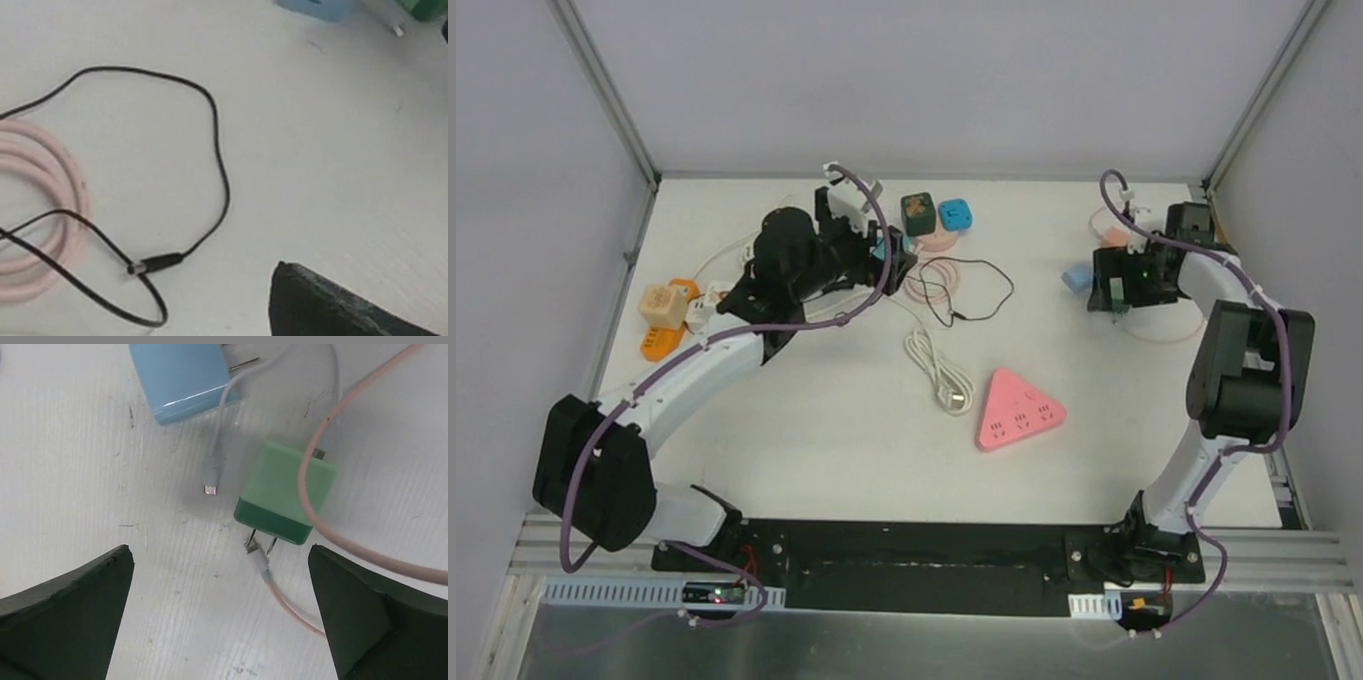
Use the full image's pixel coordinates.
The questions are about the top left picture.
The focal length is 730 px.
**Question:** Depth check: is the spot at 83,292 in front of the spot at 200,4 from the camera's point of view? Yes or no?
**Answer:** yes

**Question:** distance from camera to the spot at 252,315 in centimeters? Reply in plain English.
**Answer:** Approximately 40.2 centimetres.

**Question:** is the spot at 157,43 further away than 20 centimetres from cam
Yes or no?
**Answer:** yes

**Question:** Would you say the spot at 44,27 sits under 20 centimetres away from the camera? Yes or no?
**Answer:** no

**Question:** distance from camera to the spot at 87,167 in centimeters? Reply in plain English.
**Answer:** The camera is 42.0 centimetres from the spot at 87,167.

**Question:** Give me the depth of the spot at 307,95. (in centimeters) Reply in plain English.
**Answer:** That's 48.3 centimetres.

